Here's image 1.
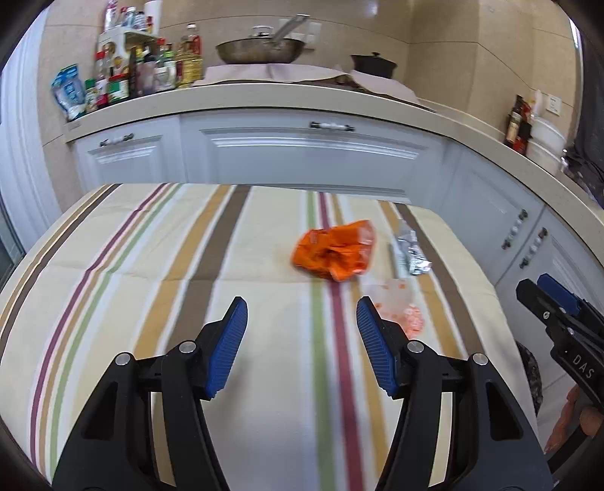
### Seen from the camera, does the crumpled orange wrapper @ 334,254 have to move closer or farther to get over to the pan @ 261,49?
Farther.

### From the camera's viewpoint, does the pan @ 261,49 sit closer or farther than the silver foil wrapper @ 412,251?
Farther.

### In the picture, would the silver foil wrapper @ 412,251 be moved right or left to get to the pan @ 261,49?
Left.

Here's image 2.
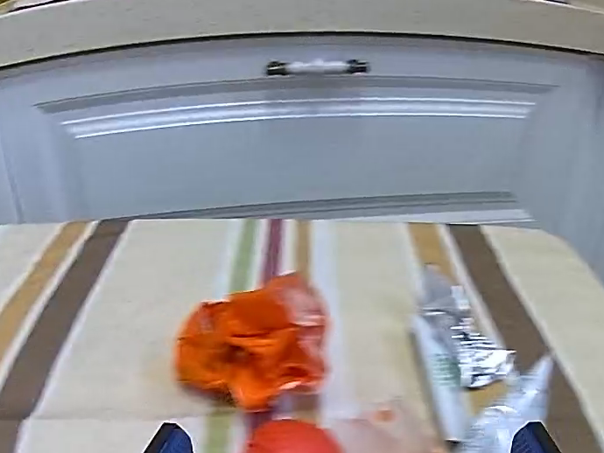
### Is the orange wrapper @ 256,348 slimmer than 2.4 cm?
No.

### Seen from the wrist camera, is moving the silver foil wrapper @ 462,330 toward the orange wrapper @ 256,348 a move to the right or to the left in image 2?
Left.

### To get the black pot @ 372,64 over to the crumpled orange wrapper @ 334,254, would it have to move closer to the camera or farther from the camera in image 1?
Closer.

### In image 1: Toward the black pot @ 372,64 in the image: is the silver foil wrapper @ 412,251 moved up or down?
Up.

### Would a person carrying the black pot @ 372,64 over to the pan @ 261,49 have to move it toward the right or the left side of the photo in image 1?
Left.

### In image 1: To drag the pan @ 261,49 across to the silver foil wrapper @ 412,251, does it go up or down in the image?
Down.

